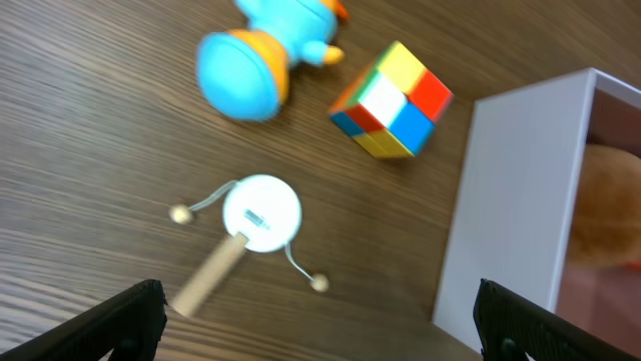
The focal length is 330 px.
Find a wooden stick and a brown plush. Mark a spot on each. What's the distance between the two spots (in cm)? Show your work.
Wooden stick: pixel (218, 264), depth ~ 20.0 cm
Brown plush: pixel (604, 246), depth ~ 21.9 cm
Gap in the image plane ~ 25.6 cm
Depth gap = 21.9 - 20.0 = 1.9 cm
Distance = sqrt(gap in the image plane**2 + depth gap**2) = sqrt(25.6**2 + 1.9**2) = 25.7 cm
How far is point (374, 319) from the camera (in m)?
0.250
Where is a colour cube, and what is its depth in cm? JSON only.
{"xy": [388, 108], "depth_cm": 19.5}
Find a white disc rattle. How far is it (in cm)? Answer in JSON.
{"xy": [261, 209], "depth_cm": 21.4}
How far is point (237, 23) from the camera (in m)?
0.218
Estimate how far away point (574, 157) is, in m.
0.187
